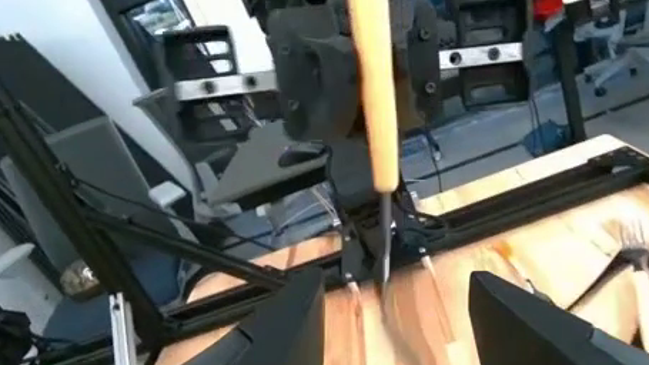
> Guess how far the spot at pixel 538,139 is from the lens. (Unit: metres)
Close to 2.737 m.
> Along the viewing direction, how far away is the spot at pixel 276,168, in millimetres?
Its depth is about 1095 mm.
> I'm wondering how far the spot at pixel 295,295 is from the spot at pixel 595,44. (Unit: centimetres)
Around 379.9 cm.
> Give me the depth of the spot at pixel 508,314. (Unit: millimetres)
Estimated at 79 mm.
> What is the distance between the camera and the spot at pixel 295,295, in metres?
Estimated at 0.087 m.
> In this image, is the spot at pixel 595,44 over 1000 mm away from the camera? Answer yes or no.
Yes.
